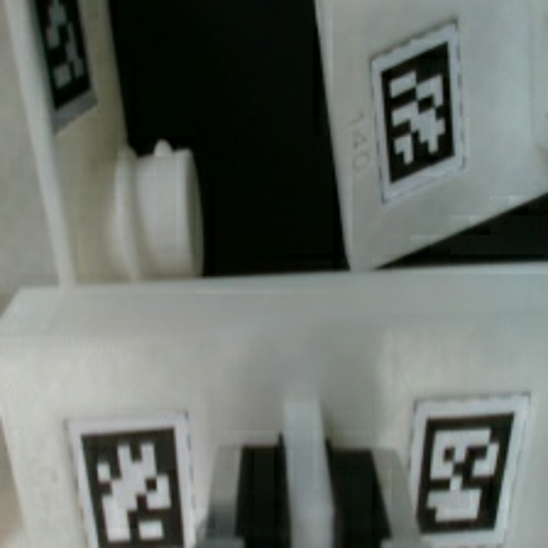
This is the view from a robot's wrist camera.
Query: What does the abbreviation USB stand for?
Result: Universal Serial Bus
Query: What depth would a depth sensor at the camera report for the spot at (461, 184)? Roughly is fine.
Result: 12 centimeters
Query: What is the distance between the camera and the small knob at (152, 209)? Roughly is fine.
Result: 10 centimeters
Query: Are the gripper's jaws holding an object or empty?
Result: No object can be clearly seen held in the jaws at the bottom edge.
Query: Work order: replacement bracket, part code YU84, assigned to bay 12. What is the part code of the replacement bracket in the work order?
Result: YU84
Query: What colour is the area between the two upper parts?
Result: Black
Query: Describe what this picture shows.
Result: Several pale plastic-looking parts carry square black-and-white coded markers. A short round piece sticks out from the part on the left, and there is a dark gap behind them. Part of a gripper is visible at the bottom edge.
